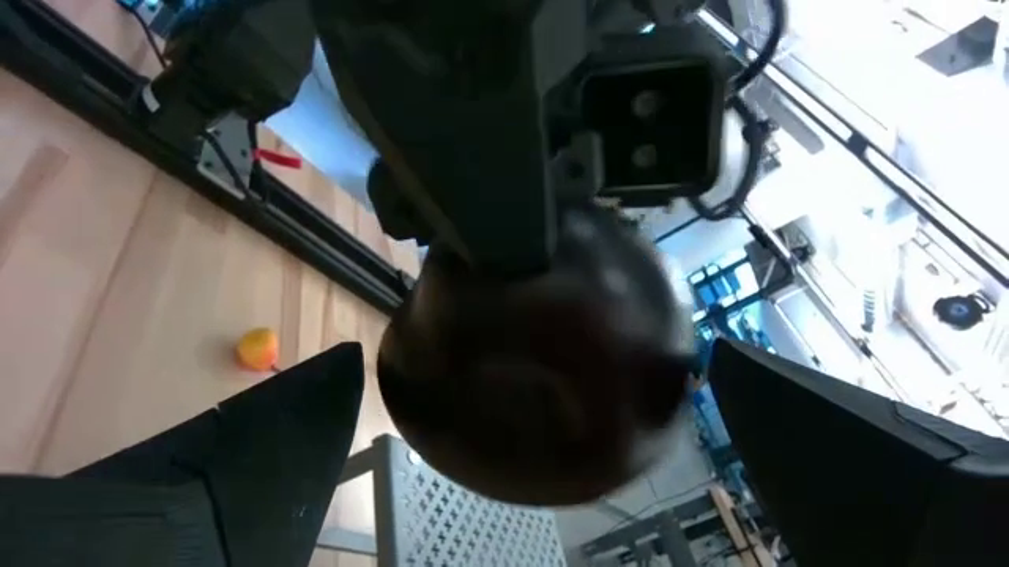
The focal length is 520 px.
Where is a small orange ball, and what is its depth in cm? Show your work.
Location: (257, 348)
Opposite edges: (257, 328), (257, 370)
Size in pixels = 370 − 328 = 42 px
True size ≈ 3.5 cm
Distance = focal length × true size / size in pixels = 520 × 3.5 / 42 = 43.3 cm
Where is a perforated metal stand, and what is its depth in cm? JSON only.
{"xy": [443, 526], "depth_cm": 31.3}
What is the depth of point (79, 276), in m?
0.34
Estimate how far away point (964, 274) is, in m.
3.50
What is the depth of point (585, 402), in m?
0.09
